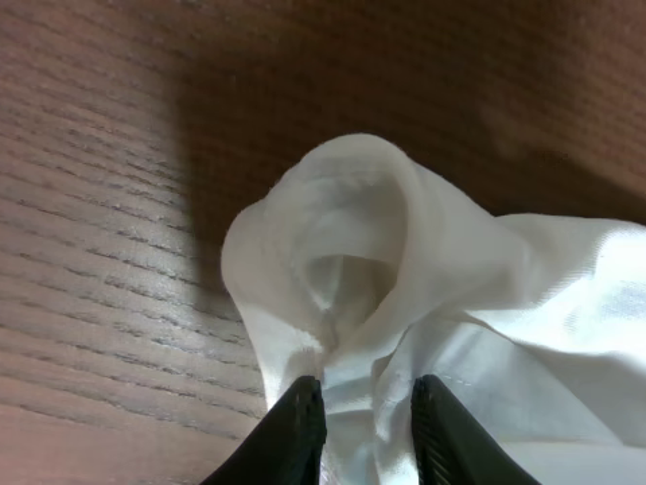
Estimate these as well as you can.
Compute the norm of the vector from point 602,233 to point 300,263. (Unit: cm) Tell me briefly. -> Around 7.8 cm.
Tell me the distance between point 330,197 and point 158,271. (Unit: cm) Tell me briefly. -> Straight line: 4.5 cm.
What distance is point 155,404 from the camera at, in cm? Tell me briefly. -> Close to 12.2 cm.
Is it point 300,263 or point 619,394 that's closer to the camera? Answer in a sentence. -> Point 300,263 is in front.
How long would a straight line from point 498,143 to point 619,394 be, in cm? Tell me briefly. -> Best guess: 9.0 cm.
